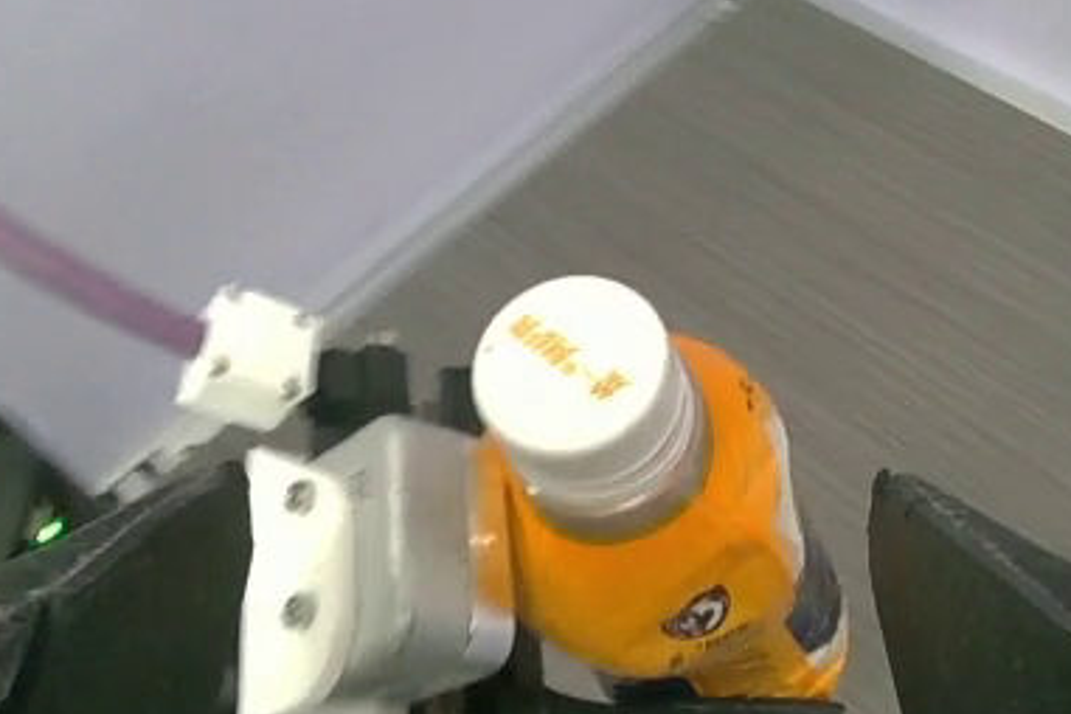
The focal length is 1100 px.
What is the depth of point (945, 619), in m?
0.12
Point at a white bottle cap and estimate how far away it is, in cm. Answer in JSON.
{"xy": [583, 389], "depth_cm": 15.3}
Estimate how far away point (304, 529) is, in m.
0.18
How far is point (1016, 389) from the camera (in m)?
0.68
